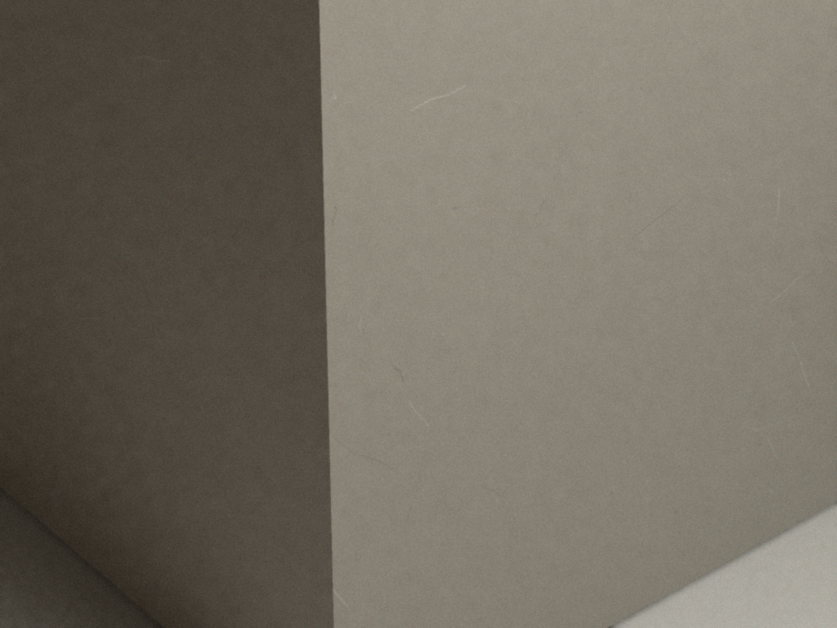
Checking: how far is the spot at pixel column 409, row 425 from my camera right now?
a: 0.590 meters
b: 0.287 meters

b

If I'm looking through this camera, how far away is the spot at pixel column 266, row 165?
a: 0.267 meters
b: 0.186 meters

a

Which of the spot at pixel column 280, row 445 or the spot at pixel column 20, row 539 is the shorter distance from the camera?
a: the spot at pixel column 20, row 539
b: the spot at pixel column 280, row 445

b

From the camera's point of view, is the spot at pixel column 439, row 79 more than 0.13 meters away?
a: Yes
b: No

a

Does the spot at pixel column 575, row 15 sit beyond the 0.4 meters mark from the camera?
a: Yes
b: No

b

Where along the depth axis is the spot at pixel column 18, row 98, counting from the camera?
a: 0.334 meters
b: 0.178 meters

a

